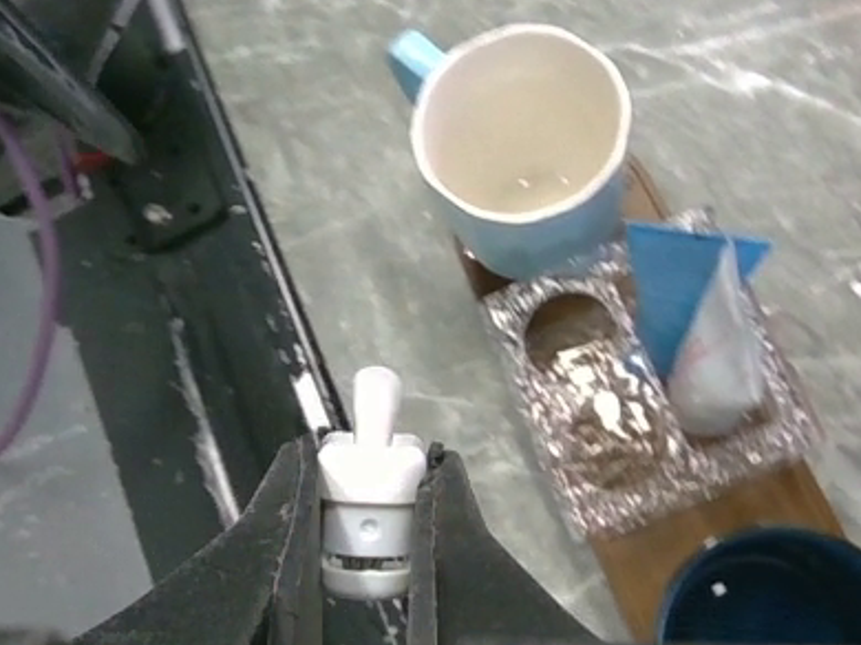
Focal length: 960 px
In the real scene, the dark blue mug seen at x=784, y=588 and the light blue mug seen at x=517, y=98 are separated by 0.236 metres, point to point.
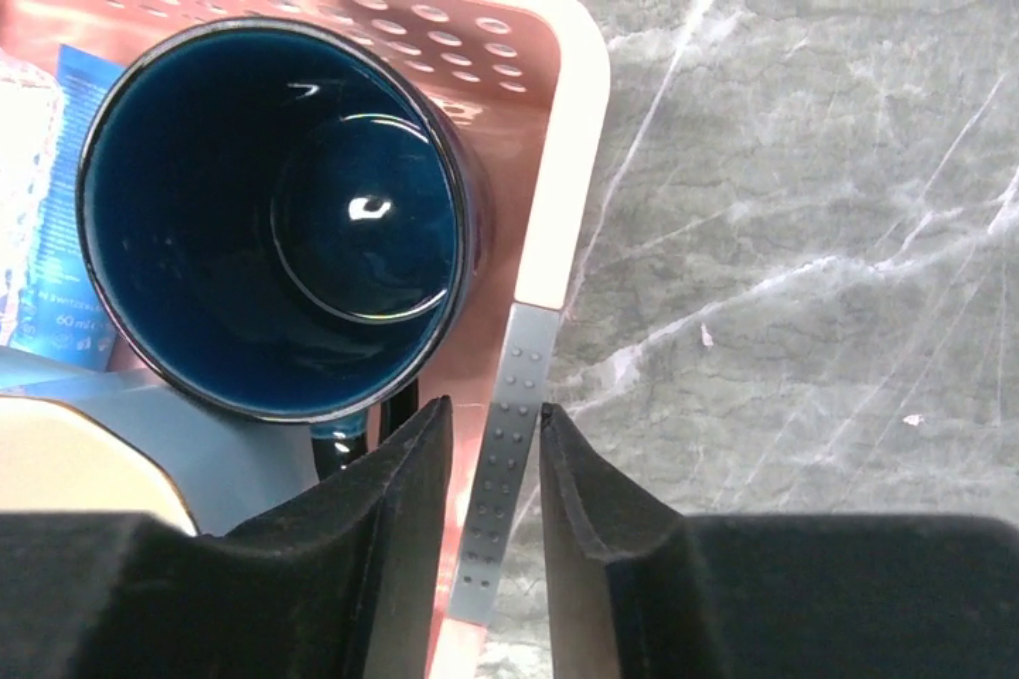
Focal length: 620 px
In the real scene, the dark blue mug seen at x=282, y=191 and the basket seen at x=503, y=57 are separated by 0.089 metres, point to point.
